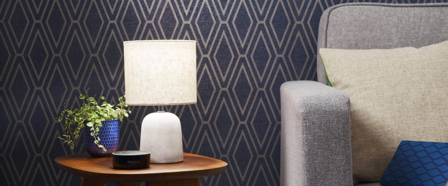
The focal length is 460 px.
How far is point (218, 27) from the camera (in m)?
1.317
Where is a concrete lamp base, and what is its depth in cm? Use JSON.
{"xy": [162, 138], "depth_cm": 100.5}
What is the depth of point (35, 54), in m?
1.314
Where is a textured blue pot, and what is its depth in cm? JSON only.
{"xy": [105, 138], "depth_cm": 110.1}
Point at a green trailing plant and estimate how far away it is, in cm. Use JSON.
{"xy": [91, 117], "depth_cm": 110.3}
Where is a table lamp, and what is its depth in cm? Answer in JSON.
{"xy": [161, 90], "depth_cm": 98.4}
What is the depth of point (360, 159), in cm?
93.6
